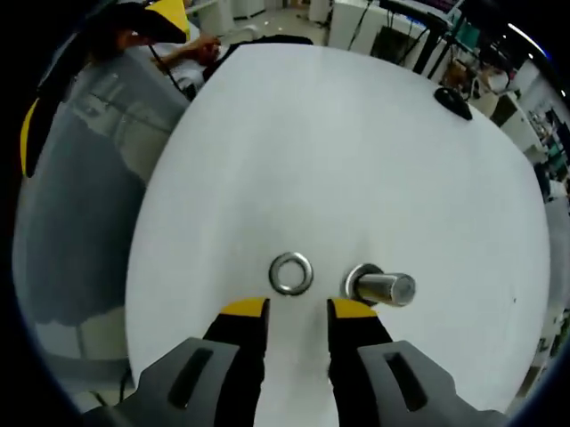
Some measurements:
the bolt near (x=383, y=286) / the washer near (x=291, y=273) distance (inches) = 3.0
the bolt near (x=383, y=286) camera depth (inches) = 3.6
the washer near (x=291, y=273) z distance from camera (inches) = 5.8
the surface at (x=343, y=60) z-depth (inches) = 9.9
the surface at (x=355, y=285) camera range (inches) = 5.2
nearer of the surface at (x=236, y=218) and the surface at (x=232, y=129) = surface at (x=236, y=218)
camera range to the surface at (x=246, y=73) (inches) = 9.2
the surface at (x=311, y=299) depth from viewpoint (inches) = 5.5
